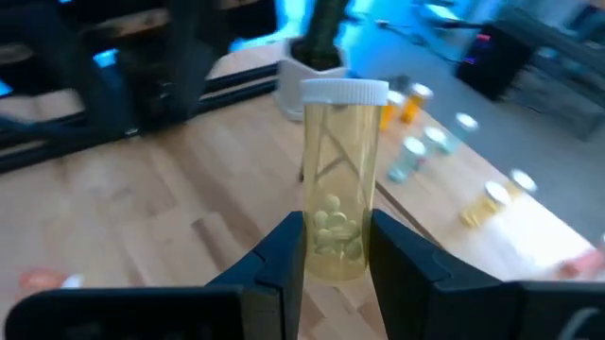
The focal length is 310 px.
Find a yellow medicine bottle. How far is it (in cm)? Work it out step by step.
Position in the image: (340, 179)
Edge pixels: (345, 79), (345, 280)
Size in pixels = 280 - 79 = 201 px
Actual size ≈ 6.3 cm
Depth = focal length × actual size / size in pixels = 310 × 6.3 / 201 = 9.7 cm
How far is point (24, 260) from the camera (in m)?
0.39
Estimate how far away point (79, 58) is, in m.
0.19
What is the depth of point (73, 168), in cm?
49.1
